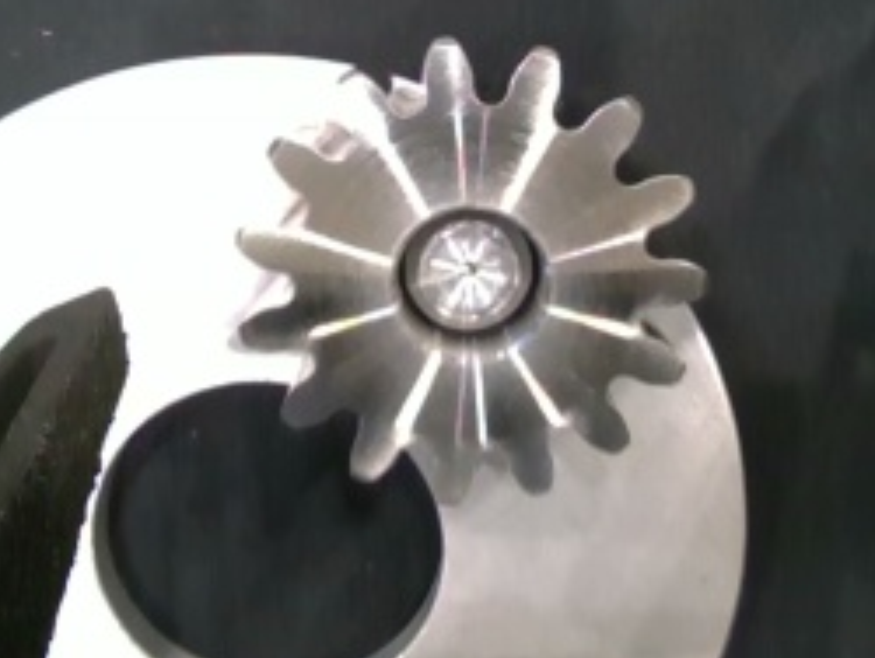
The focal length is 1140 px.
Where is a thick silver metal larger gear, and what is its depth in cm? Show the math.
Position in the image: (477, 274)
Edges: (365, 77), (556, 427)
Size in the image = √((556 − 365)² + (427 − 77)²) = 399 px
Real size ≈ 4.2 cm
Depth = focal length × real size / size in the image = 1140 × 4.2 / 399 = 12.0 cm
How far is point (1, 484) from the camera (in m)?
0.093
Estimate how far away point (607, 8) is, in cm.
14.9
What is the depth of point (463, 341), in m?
0.119
